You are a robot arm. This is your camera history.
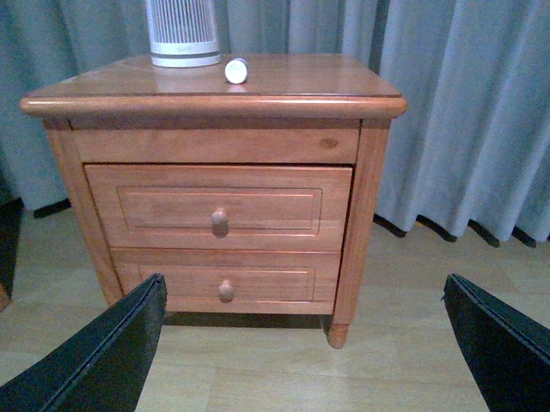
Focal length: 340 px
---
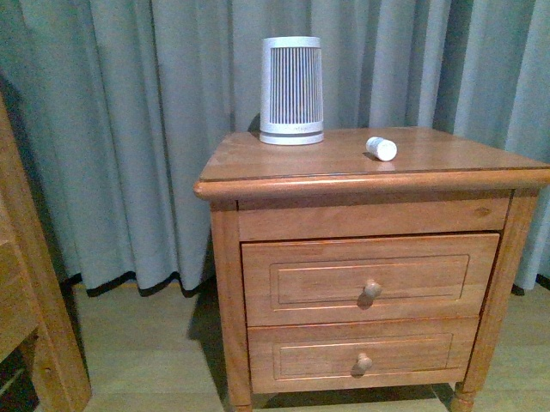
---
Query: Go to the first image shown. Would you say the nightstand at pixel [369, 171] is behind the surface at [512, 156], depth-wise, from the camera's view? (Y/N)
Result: N
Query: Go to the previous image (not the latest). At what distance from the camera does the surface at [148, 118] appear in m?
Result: roughly 0.439m
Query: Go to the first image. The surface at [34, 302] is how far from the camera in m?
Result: roughly 0.800m
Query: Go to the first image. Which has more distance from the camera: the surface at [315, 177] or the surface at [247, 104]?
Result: the surface at [315, 177]
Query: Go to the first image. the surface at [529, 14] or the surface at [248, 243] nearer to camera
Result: the surface at [248, 243]
